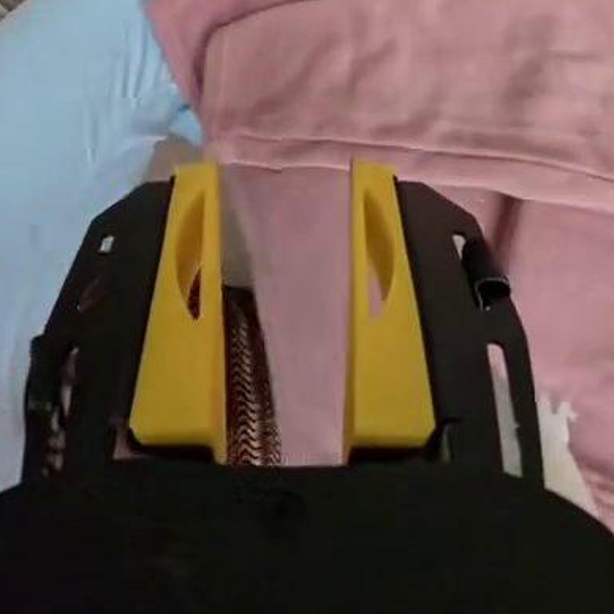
> Estimate the camera's range to the spot at pixel (19,347). I need it in cm. Answer in JSON.
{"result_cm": 27.4}
> What distance is the spot at pixel (40,124) from the camera at? I need it in cm. Answer in JSON.
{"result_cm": 24.6}
> Please report the distance between the lens and the spot at pixel (291,160). I need it in cm. Answer in JSON.
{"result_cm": 24.7}
> distance from camera to the spot at pixel (34,32)? I need it in cm. Answer in JSON.
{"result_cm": 22.7}
> For this photo, is the spot at pixel (147,489) or the spot at pixel (59,246) closer to the camera? Answer in JSON.
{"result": "spot at pixel (147,489)"}
> For this image, determine the depth of the spot at pixel (22,329). I need it in cm. Answer in JSON.
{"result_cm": 27.5}
> If you stretched a string from the spot at pixel (291,160) straight to the spot at pixel (22,329), how long would it be? I need it in cm. Answer in JSON.
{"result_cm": 21.6}
